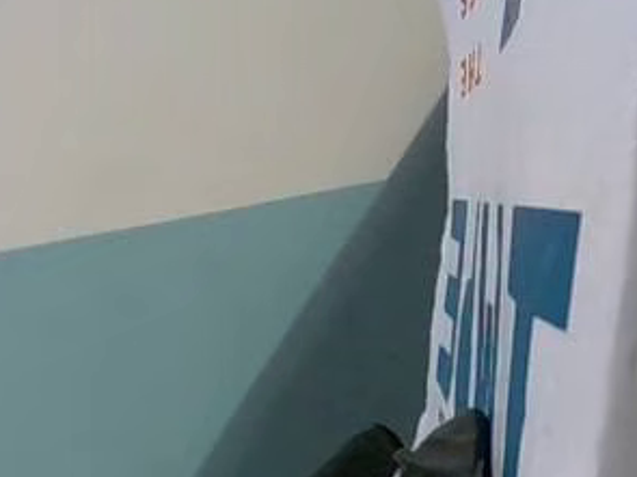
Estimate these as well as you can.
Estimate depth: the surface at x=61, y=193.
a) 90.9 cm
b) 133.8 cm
a)

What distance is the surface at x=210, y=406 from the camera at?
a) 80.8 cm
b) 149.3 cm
a)

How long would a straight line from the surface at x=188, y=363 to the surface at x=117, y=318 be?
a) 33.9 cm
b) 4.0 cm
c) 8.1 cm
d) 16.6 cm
c)

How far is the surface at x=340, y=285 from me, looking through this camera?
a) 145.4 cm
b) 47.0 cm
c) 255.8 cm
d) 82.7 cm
d)

